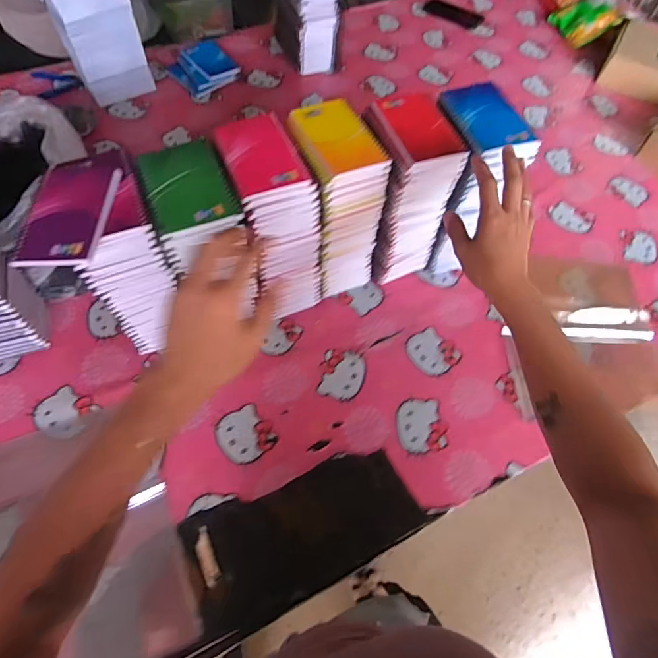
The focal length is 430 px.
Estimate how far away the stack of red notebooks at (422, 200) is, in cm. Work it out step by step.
Edges: (407, 94), (417, 272)
Real size ≈ 27.8 cm
Apparent size = √((417 − 407)² + (272 − 94)²) = 178 px
Depth = focal length × real size ÷ apparent size = 430 × 27.8 ÷ 178 = 67.2 cm
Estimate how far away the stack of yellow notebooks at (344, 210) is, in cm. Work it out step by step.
Edges: (330, 99), (367, 282)
Real size ≈ 28.4 cm
Apparent size = √((367 − 330)² + (282 − 99)²) = 187 px
Depth = focal length × real size ÷ apparent size = 430 × 28.4 ÷ 187 = 65.3 cm
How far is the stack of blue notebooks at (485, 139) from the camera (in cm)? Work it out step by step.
Edges: (470, 85), (456, 271)
Real size ≈ 29.5 cm
Apparent size = √((470 − 456)² + (271 − 85)²) = 187 px
Depth = focal length × real size ÷ apparent size = 430 × 29.5 ÷ 187 = 67.8 cm
